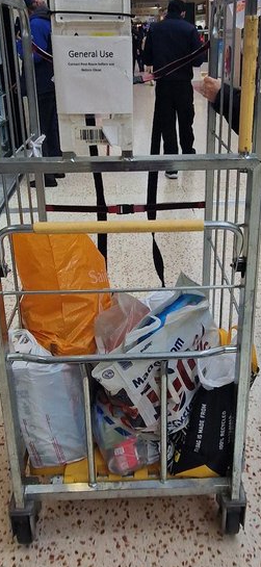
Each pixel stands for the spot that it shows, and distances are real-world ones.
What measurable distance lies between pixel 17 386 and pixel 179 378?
42cm

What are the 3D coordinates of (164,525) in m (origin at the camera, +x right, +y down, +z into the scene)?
(0.10, 0.68, 1.59)

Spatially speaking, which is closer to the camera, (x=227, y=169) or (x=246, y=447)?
(x=227, y=169)

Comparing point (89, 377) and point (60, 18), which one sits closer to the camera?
point (60, 18)

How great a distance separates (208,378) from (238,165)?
61cm

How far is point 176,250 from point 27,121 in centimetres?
168

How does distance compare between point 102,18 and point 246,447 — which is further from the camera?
point 246,447

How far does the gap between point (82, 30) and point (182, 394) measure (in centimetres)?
93

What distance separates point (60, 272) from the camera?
1443 mm

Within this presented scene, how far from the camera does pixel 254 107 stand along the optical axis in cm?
115

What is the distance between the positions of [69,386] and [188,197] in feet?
10.6

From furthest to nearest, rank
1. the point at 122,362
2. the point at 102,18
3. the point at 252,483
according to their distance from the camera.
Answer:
1. the point at 252,483
2. the point at 122,362
3. the point at 102,18

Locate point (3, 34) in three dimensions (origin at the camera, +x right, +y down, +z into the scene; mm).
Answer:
(-399, -787, 1593)

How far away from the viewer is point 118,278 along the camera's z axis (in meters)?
2.93

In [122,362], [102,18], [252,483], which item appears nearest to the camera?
[102,18]

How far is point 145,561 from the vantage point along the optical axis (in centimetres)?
150

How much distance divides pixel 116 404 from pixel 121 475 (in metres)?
0.19

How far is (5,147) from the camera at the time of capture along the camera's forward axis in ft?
14.5

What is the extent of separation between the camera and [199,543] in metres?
1.53

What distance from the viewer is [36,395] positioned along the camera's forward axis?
142 cm

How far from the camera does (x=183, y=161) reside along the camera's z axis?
3.60 ft

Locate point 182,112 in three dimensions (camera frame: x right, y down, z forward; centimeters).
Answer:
(49, -163, 479)

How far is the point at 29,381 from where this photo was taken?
55.1 inches
